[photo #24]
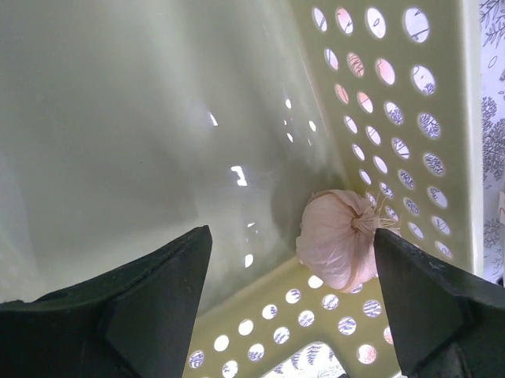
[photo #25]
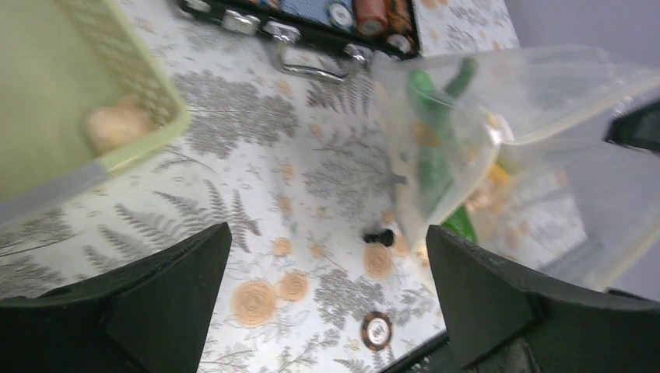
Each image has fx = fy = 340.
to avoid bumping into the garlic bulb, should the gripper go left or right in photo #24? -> left
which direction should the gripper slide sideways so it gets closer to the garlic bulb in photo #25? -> left
